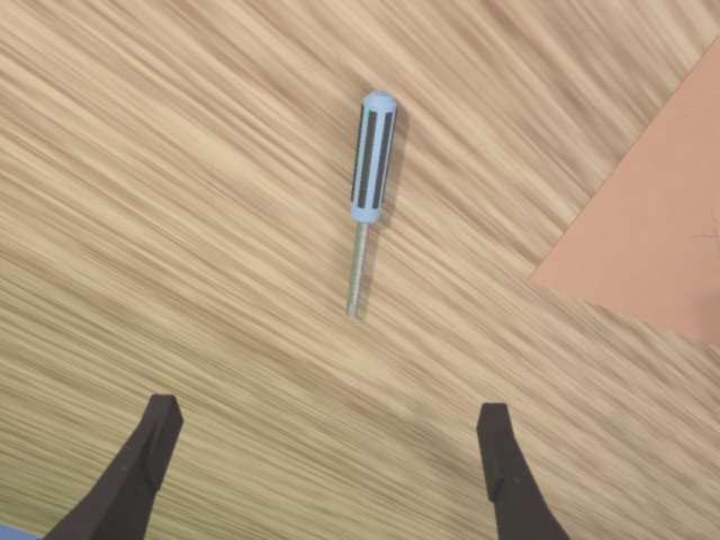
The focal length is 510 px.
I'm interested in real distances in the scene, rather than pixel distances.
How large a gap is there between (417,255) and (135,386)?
200mm

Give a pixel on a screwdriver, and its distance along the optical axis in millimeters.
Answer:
(369, 180), 212 millimeters

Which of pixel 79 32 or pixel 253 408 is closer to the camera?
pixel 79 32

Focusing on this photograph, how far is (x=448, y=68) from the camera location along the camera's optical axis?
0.642ft

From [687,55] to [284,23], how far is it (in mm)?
150

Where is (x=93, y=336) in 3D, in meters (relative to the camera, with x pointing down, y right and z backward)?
(0.038, -0.153, -0.294)

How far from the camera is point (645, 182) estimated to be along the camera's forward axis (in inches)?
8.73

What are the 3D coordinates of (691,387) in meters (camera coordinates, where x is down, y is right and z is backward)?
(0.070, 0.196, -0.304)

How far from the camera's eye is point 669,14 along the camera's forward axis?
0.18m

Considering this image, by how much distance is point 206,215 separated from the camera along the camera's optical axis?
241 mm

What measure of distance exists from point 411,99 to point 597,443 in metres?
0.27

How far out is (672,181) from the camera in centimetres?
22.1

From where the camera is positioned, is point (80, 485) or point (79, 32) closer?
point (79, 32)

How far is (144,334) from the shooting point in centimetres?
29.2

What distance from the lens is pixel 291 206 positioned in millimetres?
236

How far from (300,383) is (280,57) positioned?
0.19 meters

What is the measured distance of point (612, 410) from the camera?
0.32m

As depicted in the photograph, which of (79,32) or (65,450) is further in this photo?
(65,450)
